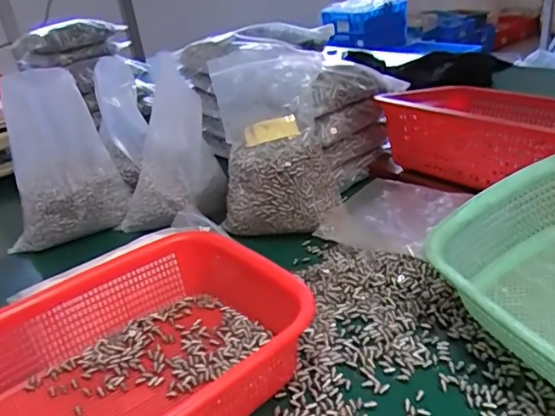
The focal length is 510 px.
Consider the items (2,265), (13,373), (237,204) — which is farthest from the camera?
(2,265)

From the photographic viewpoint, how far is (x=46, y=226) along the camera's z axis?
2.216 ft

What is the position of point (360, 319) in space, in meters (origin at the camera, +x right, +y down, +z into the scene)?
(0.080, 0.107, 0.492)

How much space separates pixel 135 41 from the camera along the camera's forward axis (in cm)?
130.1

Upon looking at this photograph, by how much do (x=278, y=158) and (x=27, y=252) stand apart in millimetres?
374

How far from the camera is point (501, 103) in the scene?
760 mm

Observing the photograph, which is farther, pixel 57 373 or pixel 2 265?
pixel 2 265

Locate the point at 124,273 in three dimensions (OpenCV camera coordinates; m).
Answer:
(-0.152, 0.065, 0.510)

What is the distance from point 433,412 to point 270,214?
0.297 metres

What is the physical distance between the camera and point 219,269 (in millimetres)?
520

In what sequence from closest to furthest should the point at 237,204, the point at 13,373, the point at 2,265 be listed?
the point at 13,373, the point at 237,204, the point at 2,265

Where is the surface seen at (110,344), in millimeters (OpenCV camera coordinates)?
(-159, 130, 490)

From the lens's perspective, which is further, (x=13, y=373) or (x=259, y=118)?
(x=259, y=118)

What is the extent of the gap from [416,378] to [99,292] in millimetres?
298

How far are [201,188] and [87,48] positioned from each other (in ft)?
2.561

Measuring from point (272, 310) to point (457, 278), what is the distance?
0.646ft

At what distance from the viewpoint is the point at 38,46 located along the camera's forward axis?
4.140 ft

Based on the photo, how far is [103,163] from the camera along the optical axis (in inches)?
27.03

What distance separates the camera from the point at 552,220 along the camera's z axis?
496 millimetres

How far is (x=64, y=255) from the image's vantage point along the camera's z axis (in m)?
0.724

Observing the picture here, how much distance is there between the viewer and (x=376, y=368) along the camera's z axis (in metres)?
0.435

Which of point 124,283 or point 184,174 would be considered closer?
point 124,283

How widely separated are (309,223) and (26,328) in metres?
0.320
